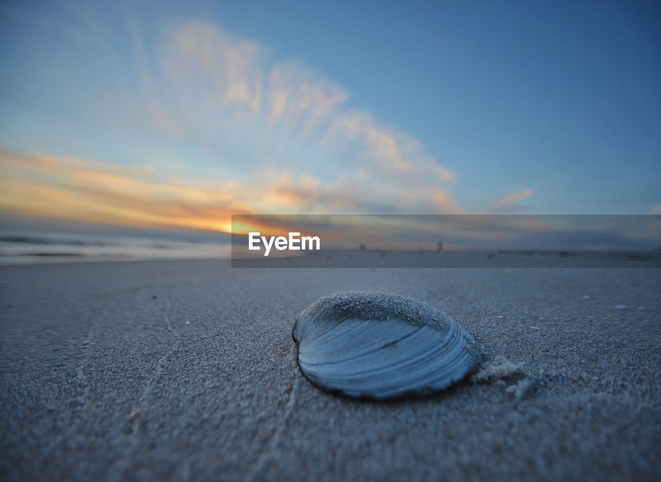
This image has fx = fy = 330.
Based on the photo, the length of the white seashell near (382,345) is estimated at 85mm.
